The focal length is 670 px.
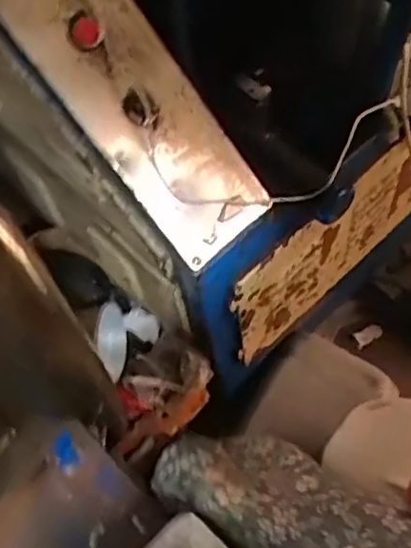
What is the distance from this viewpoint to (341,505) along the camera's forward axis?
465 millimetres

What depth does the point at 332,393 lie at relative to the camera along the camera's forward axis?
46.29 inches

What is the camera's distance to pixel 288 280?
0.943 m

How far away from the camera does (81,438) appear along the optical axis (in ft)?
2.034

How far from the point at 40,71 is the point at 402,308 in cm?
95.9

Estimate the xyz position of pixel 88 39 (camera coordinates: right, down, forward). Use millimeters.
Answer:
(-118, -238, 689)

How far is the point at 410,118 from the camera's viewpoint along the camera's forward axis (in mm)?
865

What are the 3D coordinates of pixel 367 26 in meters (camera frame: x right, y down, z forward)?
(0.219, -0.334, 0.884)

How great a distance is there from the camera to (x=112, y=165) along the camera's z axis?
2.359ft

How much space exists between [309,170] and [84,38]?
319 millimetres

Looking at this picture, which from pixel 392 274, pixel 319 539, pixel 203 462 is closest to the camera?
pixel 319 539

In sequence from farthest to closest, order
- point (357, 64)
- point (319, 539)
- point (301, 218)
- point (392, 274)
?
point (392, 274) > point (357, 64) > point (301, 218) > point (319, 539)

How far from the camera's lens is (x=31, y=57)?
0.678 meters

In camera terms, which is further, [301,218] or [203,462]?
[301,218]

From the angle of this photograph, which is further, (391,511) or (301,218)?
(301,218)

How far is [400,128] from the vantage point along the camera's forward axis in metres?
0.876

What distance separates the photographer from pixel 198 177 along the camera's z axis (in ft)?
2.432

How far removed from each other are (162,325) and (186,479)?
47.9 cm

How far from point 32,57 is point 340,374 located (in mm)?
756

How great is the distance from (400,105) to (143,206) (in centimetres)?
37.1

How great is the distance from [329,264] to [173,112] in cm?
41.7

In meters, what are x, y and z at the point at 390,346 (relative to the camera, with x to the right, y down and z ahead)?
(0.391, 0.154, 1.382)

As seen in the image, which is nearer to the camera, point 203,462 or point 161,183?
point 203,462
